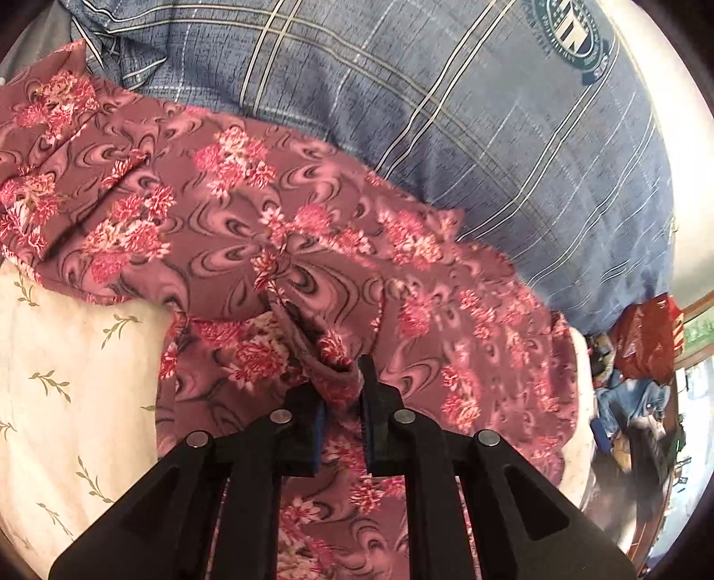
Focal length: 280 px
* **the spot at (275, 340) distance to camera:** 0.13 m
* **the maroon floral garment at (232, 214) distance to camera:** 0.15 m
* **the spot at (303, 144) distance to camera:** 0.19 m
